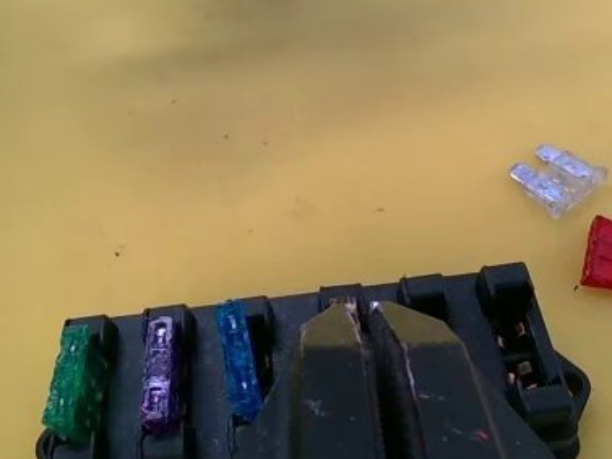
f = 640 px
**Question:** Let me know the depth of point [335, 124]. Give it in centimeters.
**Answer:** 18.9 cm

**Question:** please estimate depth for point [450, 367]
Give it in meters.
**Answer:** 0.072 m

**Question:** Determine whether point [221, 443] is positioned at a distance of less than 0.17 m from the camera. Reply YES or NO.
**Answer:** YES

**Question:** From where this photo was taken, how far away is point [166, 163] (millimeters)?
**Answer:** 185 mm

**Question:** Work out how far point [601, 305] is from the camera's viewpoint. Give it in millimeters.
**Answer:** 146 mm

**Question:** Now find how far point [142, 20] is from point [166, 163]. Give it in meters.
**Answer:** 0.071 m

